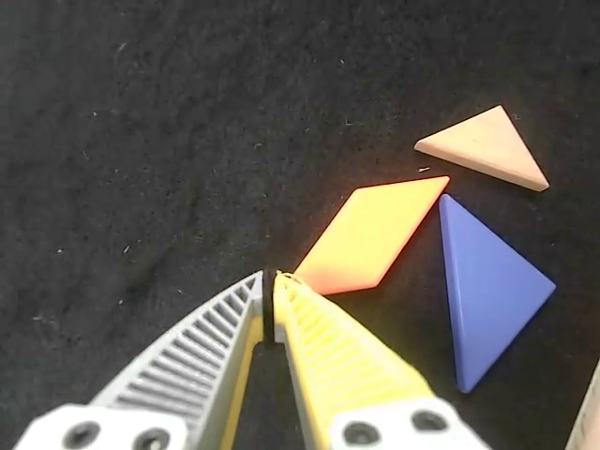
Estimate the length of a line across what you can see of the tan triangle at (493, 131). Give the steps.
Physical size ~ 2.5 cm
Edge pixels: (480, 171), (502, 106)
Apparent size = sqrt((502 - 480)**2 + (171 - 106)**2) = 69 px
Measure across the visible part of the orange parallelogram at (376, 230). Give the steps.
Physical size ~ 2.4 cm
Edge pixels: (343, 206), (401, 248)
Apparent size = sqrt((401 - 343)**2 + (248 - 206)**2) = 72 px
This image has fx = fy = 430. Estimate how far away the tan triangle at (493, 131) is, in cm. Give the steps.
Depth = focal length * physical size / apparent size = 430 * 2.5 / 69 = 15.6 cm
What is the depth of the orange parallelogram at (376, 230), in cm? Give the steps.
Depth = focal length * physical size / apparent size = 430 * 2.4 / 72 = 14.3 cm
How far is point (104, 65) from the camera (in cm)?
17.6
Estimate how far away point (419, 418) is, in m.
0.075
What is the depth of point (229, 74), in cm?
17.3
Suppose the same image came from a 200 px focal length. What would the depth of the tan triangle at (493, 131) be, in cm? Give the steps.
Depth = focal length * physical size / apparent size = 200 * 2.5 / 69 = 7.2 cm
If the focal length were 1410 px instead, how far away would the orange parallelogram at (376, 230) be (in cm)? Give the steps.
Depth = focal length * physical size / apparent size = 1410 * 2.4 / 72 = 47.0 cm
